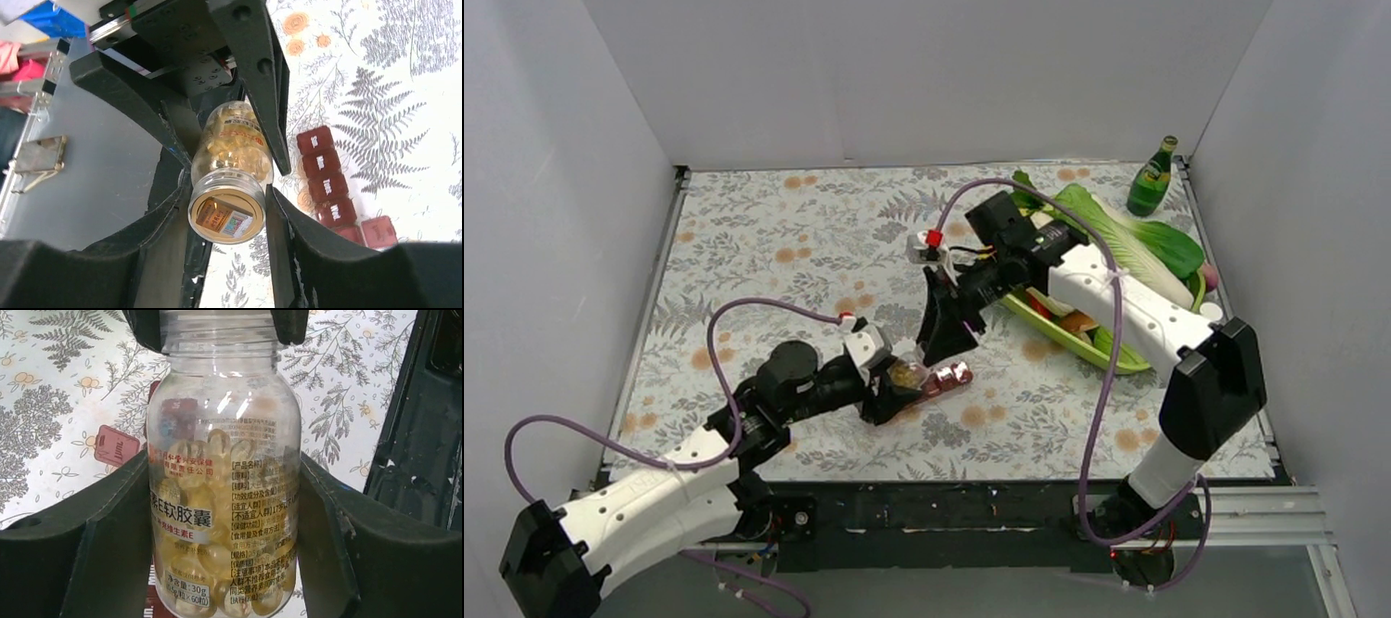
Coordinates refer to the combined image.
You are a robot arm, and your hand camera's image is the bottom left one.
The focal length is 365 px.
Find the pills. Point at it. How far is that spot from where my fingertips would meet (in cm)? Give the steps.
Where the fingertips would meet: pixel (225, 456), depth ≈ 14.9 cm
Pills: pixel (218, 567), depth ≈ 10.3 cm
Forward = object depth − fingertip depth = 10.3 − 14.9 = -4.6 cm
Right of the fingertips ≈ -0.2 cm
Down from the fingertips ≈ 2.6 cm
Straight-line distance = √(forward² + right² + down²) = √((-4.6)² + (-0.2)² + 2.6²) = 5.3 cm
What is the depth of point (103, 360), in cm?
35.1
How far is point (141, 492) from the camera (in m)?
0.113
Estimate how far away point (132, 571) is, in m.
0.104
